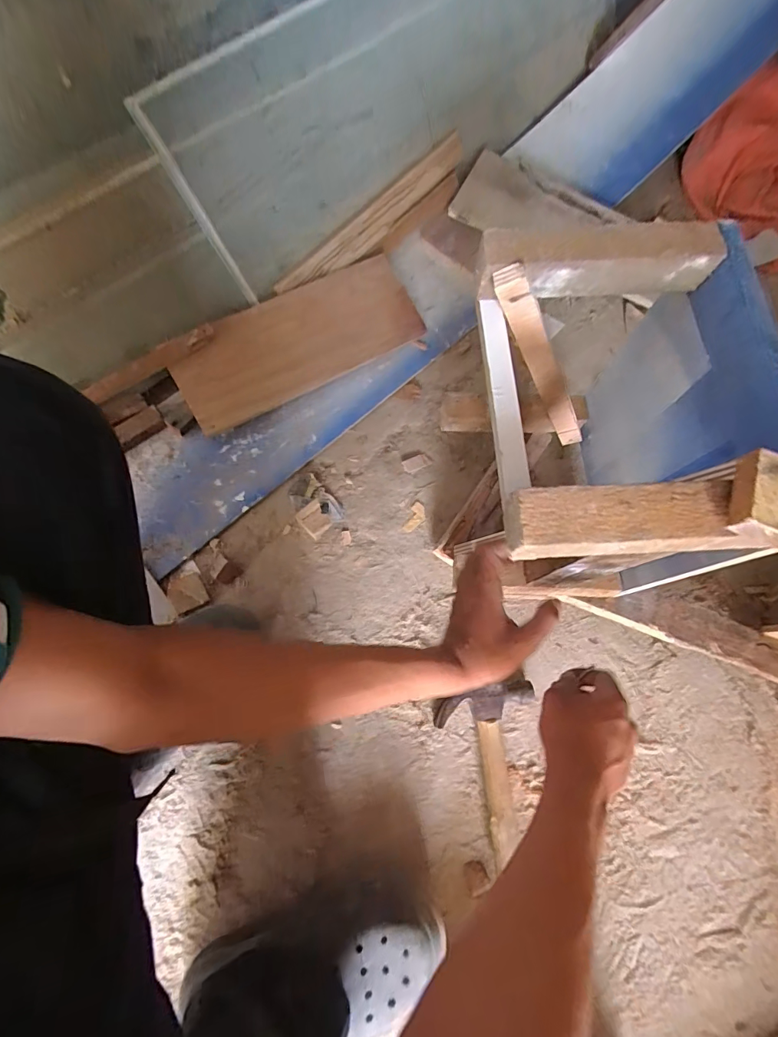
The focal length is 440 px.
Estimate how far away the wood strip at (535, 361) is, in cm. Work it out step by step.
Edges: (504, 267), (576, 443)
Physical size ~ 21.3 cm
Size in the image = sqrt((576 - 504)**2 + (443 - 267)**2) = 190 px
Depth = focal length * physical size / size in the image = 440 * 21.3 / 190 = 49.3 cm
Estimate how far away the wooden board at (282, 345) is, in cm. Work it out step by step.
Edges: (182, 397), (404, 287)
Physical size ~ 38.1 cm
Size in the image = sqrt((404 - 182)**2 + (397 - 287)**2) = 248 px
Depth = focal length * physical size / size in the image = 440 * 38.1 / 248 = 67.6 cm
